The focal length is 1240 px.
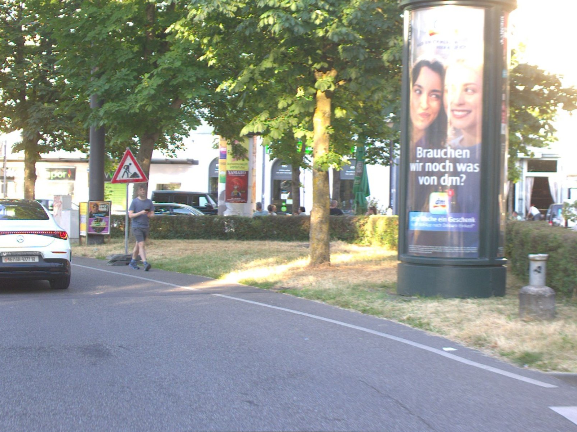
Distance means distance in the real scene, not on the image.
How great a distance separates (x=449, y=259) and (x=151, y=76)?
50.2 ft

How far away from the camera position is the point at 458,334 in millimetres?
13175

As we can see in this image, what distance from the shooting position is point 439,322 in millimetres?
14083

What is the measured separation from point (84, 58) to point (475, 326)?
782 inches

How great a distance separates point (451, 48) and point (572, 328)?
5385 millimetres

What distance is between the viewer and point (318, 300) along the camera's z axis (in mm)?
17798

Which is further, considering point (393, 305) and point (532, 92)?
point (532, 92)

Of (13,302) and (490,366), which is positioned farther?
(13,302)

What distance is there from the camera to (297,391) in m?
9.73

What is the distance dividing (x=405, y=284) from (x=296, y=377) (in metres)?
8.60

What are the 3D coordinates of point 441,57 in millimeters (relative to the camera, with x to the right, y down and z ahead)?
(2098, -2167, 16928)

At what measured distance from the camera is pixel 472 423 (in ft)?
27.3

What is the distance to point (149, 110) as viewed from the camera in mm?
28707

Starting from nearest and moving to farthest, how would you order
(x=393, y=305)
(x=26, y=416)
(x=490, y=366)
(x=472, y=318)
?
1. (x=26, y=416)
2. (x=490, y=366)
3. (x=472, y=318)
4. (x=393, y=305)

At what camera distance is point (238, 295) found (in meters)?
19.0

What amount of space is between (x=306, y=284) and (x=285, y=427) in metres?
11.8

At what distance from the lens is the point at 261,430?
26.7 feet

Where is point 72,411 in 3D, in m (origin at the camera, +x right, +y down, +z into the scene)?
(-1.56, 1.40, 8.92)

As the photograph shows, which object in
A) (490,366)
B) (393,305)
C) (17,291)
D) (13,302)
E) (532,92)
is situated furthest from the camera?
(532,92)

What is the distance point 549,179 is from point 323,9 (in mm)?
47541

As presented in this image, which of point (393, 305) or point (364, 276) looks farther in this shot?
point (364, 276)

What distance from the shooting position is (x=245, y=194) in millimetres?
43717

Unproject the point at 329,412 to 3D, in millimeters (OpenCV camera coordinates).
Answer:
(291, 1396, 8815)
